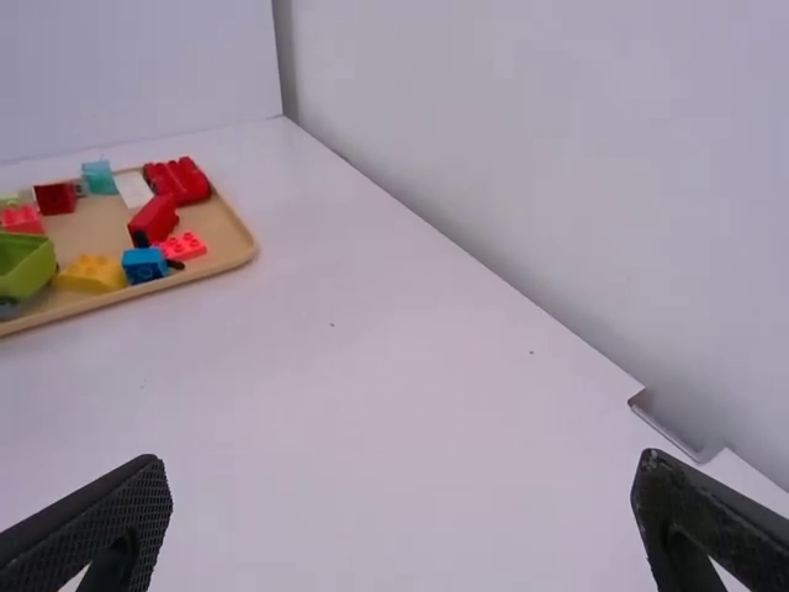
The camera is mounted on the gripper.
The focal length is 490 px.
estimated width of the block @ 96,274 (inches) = 1.4
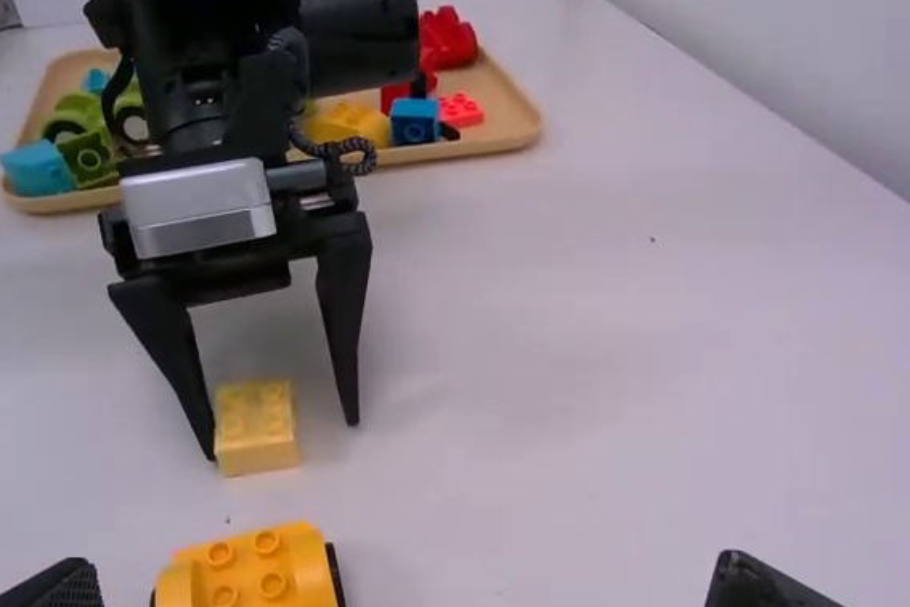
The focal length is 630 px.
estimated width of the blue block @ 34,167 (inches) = 1.4
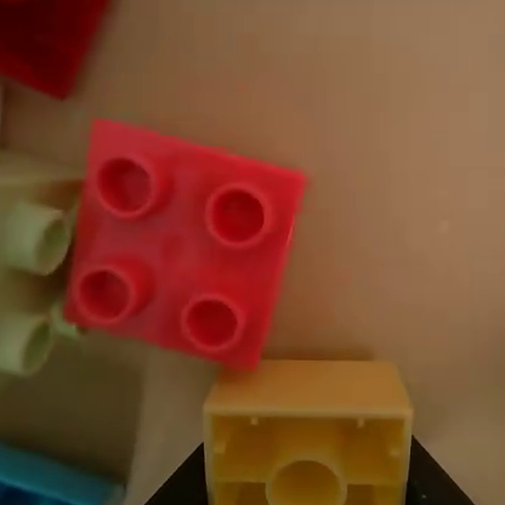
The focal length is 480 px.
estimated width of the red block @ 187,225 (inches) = 1.2
